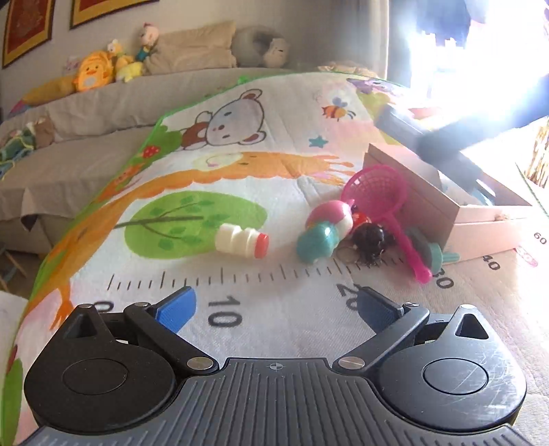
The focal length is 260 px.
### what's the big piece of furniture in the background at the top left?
a sofa

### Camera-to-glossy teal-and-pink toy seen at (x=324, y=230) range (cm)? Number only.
20.4

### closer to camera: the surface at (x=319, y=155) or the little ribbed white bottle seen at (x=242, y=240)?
little ribbed white bottle seen at (x=242, y=240)

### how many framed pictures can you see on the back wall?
two framed pictures

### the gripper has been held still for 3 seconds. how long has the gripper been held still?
it's been held still for 3 seconds.

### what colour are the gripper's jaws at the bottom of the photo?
the gripper's jaws are mostly black.

